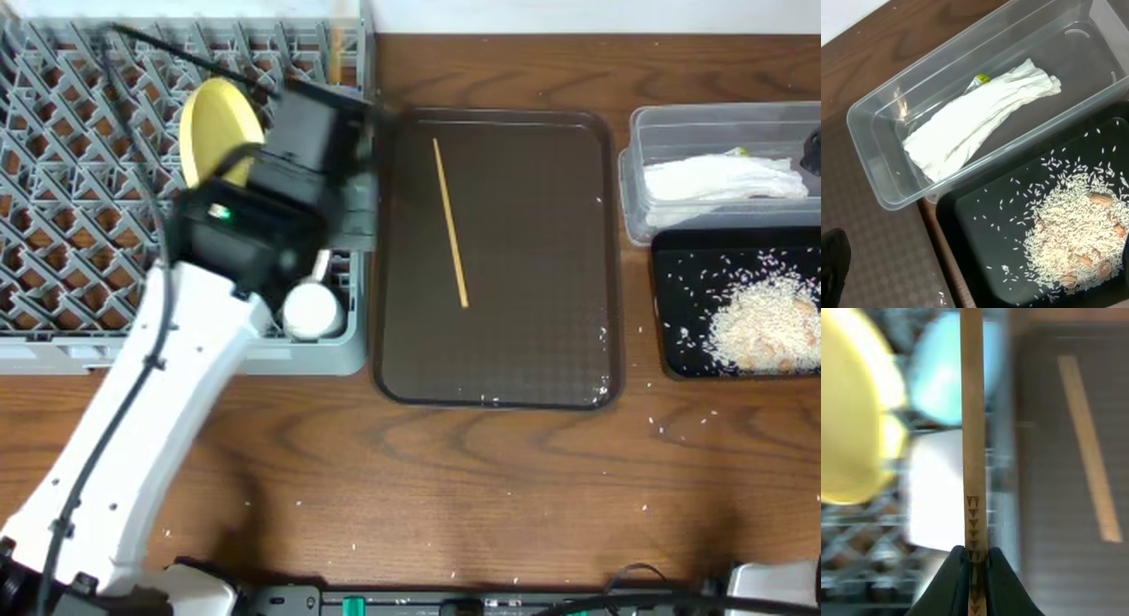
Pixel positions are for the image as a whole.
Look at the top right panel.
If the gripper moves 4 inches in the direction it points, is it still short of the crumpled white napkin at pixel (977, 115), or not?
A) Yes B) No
A) Yes
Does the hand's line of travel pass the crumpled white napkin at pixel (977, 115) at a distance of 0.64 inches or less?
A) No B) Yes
A) No
